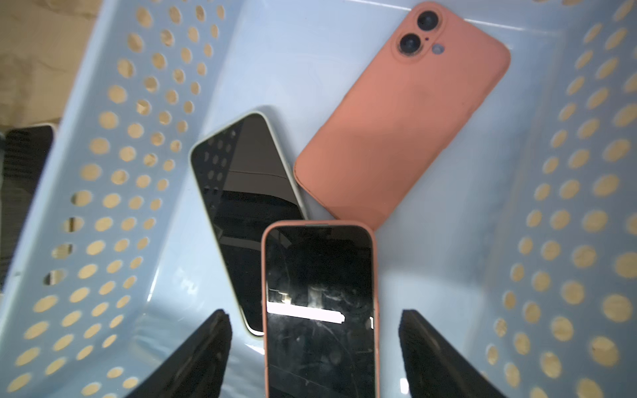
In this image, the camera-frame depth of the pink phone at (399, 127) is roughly 15 cm.
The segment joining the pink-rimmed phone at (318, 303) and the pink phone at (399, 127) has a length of 12 cm.
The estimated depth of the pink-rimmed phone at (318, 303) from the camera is 15 cm.
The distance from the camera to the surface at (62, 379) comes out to 15 cm.
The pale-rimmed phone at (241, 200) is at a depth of 17 cm.
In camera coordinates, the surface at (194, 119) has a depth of 18 cm.
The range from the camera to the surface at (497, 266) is 14 cm.
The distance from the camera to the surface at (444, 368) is 7 cm.
